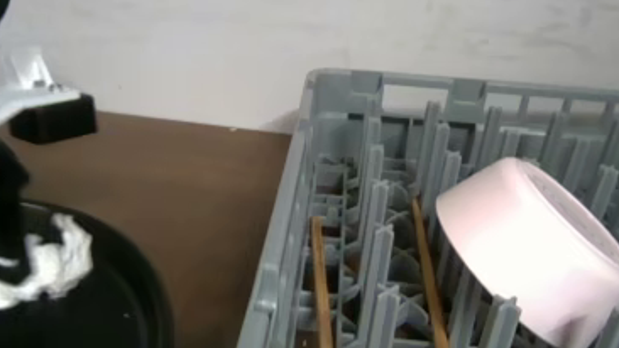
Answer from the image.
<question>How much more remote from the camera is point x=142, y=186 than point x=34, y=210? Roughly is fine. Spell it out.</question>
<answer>nine centimetres</answer>
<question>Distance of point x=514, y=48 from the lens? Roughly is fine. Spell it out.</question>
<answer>fifty-seven centimetres</answer>
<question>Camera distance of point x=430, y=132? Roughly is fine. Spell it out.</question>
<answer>fifty-one centimetres</answer>
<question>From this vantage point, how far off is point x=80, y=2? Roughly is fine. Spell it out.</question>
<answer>sixty-three centimetres</answer>
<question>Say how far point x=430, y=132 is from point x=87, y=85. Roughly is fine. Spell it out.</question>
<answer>forty-three centimetres</answer>
